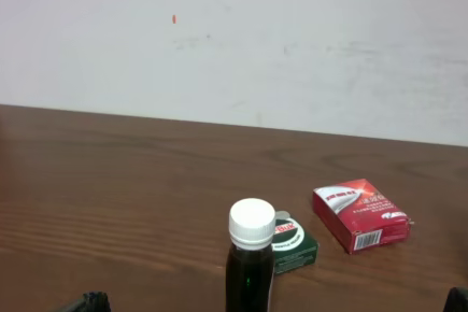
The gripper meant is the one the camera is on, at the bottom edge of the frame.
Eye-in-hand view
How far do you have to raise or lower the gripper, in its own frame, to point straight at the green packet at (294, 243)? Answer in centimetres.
Down: 12.1 cm.
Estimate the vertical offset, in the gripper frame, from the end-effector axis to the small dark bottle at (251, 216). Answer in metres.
Down: 0.041 m.
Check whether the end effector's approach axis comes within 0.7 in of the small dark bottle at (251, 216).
Nope.
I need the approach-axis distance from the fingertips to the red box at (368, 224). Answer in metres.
Roughly 0.225 m.
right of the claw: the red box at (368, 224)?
Yep.
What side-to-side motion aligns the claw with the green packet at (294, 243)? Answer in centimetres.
Right: 2.4 cm.
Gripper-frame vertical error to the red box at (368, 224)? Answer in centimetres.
Down: 11.8 cm.
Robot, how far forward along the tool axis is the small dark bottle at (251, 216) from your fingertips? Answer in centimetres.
Roughly 11.3 cm.
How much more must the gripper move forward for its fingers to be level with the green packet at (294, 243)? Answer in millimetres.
Roughly 196 mm.
